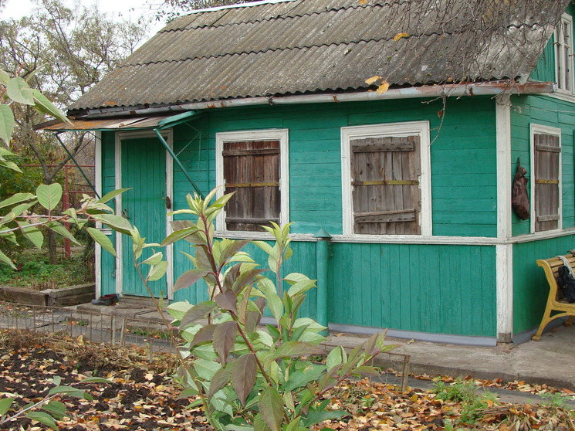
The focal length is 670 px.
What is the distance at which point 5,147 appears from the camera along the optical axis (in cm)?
192

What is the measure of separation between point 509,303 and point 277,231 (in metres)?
6.03

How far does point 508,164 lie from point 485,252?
3.43 feet

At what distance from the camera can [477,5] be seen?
21.5 ft

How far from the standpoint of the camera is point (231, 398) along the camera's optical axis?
195cm

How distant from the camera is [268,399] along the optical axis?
5.45ft

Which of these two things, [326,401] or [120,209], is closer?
[326,401]

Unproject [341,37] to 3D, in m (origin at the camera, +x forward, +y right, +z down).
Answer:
(9.39, 0.76, -2.51)

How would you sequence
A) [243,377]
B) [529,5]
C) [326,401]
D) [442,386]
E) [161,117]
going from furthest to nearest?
[161,117]
[529,5]
[442,386]
[326,401]
[243,377]

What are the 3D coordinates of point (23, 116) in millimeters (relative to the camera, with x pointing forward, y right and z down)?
(18838, -7273, -2740)

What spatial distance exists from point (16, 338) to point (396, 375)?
4152mm

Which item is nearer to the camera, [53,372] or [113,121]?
[53,372]

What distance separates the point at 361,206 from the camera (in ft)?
27.4

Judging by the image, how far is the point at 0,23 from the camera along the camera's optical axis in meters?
25.0

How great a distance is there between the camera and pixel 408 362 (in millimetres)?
6080

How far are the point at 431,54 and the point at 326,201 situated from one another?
2.23 meters

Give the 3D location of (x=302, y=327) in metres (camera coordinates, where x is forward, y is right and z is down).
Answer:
(2.01, 0.05, 0.34)

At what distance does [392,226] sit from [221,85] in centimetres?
317

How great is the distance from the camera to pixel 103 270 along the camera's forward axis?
34.8 feet

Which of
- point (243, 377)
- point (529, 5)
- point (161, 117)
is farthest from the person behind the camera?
point (161, 117)

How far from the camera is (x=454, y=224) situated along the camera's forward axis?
25.5 feet

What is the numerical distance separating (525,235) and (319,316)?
2689mm

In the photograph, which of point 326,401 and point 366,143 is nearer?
point 326,401
